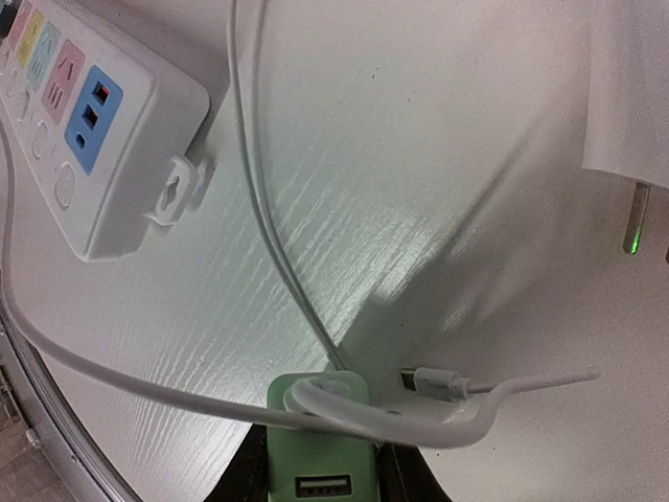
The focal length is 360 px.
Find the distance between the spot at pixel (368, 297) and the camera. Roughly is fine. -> 0.11 metres.
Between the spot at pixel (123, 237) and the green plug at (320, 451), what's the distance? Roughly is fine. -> 0.11 metres.
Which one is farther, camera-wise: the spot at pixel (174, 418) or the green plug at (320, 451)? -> The spot at pixel (174, 418).
